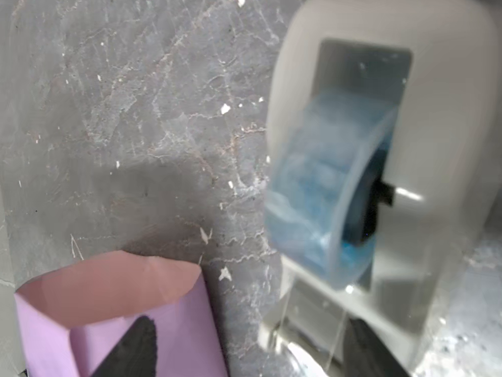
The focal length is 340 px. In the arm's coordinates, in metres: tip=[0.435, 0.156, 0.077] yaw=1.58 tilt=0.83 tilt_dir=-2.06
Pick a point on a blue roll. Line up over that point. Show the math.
Blue roll: at (327, 167)
Going straight down, the gripper lands at: (311, 287)
Error right in the picture: about 0.024 m
Error up in the picture: about 0.047 m
Picture right, in the arm's axes = (cos(yaw), sin(yaw)) = (cos(1.58), sin(1.58)) = (-0.009, 1.000)
Picture up, in the arm's axes = (-sin(yaw), cos(yaw)) = (-1.000, -0.009)
Move = error right * picture right + error up * picture up = 0.024 * (-0.009, 1.000) + 0.047 * (-1.000, -0.009) = (-0.047, 0.024) m
Target = tip + move = (0.435, 0.156) + (-0.047, 0.024) = (0.388, 0.180) m
Distance to move = sqrt((-0.047)^2 + 0.024^2) = 0.053 m
Already lined up (within 0.02 m)? 0.053 >= 0.02, so no
